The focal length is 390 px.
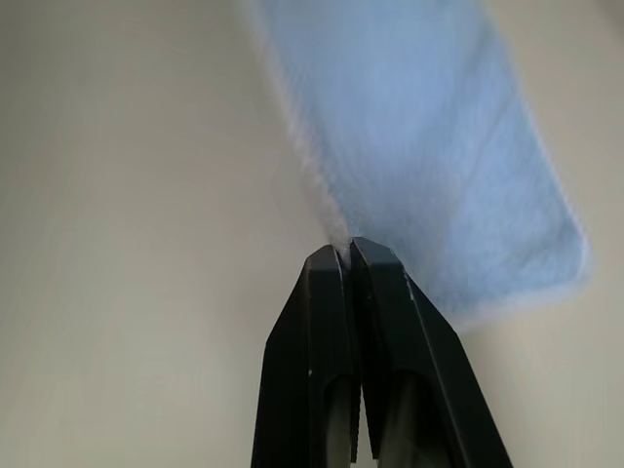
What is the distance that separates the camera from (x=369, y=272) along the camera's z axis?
72 mm

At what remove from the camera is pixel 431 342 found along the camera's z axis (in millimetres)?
62

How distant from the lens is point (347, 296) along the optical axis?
0.073m

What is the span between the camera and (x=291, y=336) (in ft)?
0.217

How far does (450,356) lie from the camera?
0.062 meters

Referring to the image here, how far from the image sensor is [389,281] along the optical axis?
71 millimetres

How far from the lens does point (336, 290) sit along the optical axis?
7.1 cm

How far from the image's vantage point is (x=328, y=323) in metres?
0.064

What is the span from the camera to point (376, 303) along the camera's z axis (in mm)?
66

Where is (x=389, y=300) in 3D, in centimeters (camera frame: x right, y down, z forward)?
(1.4, 1.1, 6.7)

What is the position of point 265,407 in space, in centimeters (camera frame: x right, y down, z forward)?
(-0.6, 2.6, 5.7)
